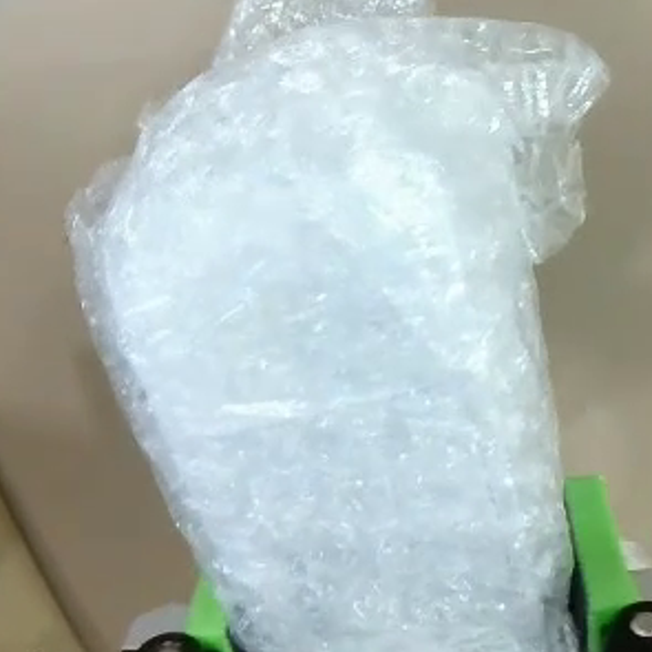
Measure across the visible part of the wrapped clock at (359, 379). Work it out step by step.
Real size ≈ 5.8 cm
Endpoints: (107, 368), (549, 388)
Size in pixels = √((549 − 107)² + (388 − 368)²) = 442 px
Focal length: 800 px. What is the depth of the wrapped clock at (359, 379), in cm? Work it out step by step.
Depth = focal length × real size ÷ size in pixels = 800 × 5.8 ÷ 442 = 10.5 cm
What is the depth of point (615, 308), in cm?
18.0
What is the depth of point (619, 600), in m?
0.105
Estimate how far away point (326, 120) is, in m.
0.088
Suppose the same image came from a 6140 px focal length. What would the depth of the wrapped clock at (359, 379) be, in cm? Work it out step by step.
Depth = focal length × real size ÷ size in pixels = 6140 × 5.8 ÷ 442 = 80.6 cm
